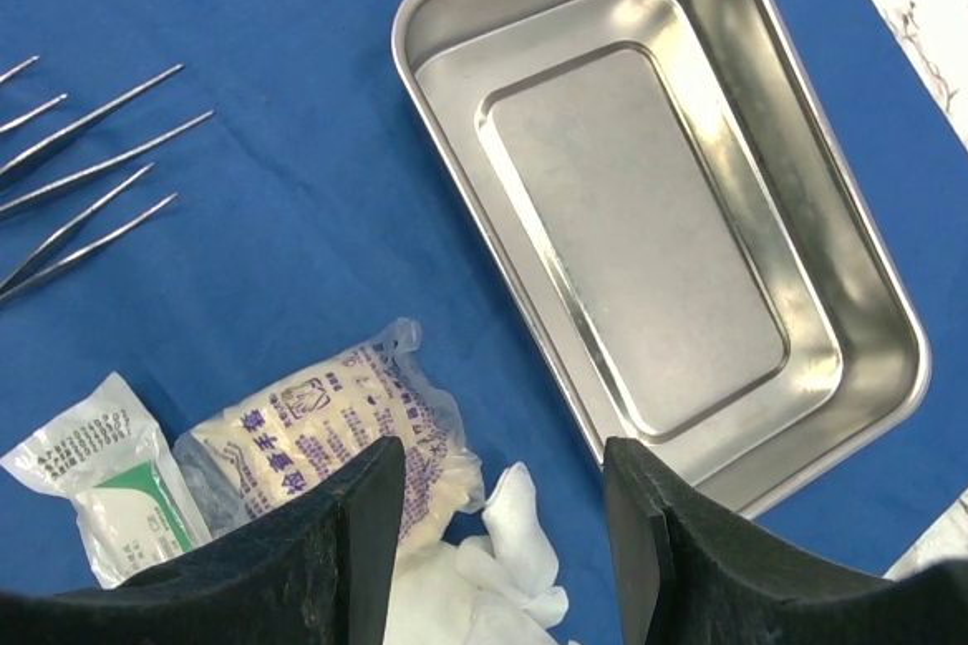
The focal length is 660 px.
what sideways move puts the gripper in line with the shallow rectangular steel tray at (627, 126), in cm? 5.3cm to the right
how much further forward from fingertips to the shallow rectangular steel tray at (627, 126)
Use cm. 19.5cm
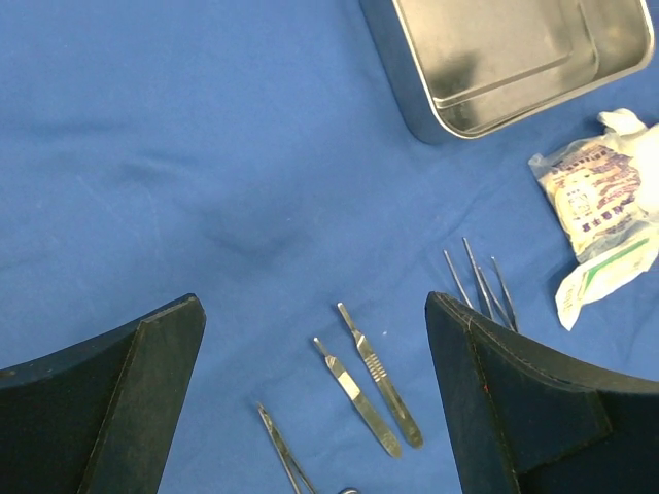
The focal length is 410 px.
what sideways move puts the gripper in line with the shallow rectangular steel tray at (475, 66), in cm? 12.5cm to the right
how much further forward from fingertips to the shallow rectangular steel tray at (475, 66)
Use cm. 24.2cm
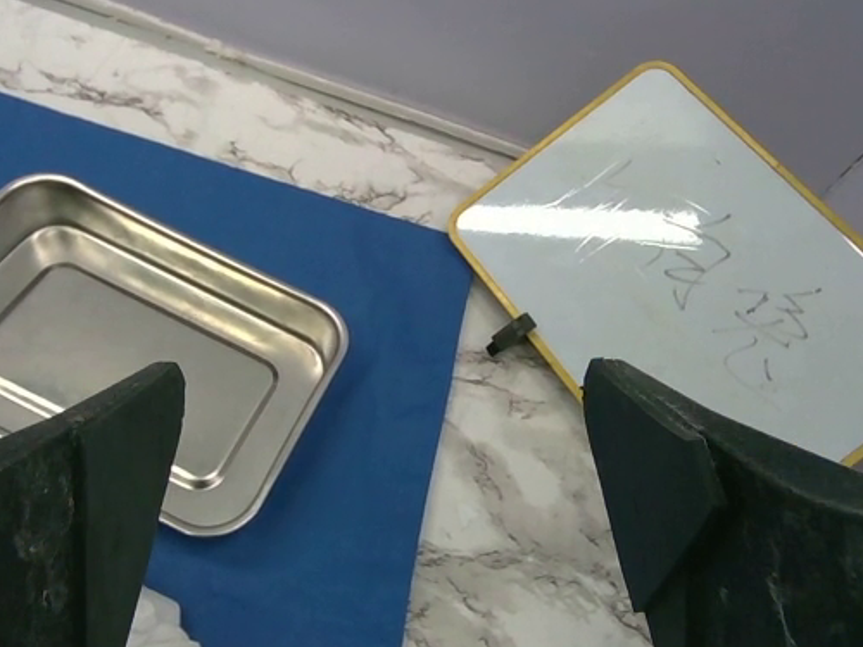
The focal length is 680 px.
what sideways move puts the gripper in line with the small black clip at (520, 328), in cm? 8.4cm to the right
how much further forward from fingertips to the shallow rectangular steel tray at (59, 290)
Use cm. 20.3cm
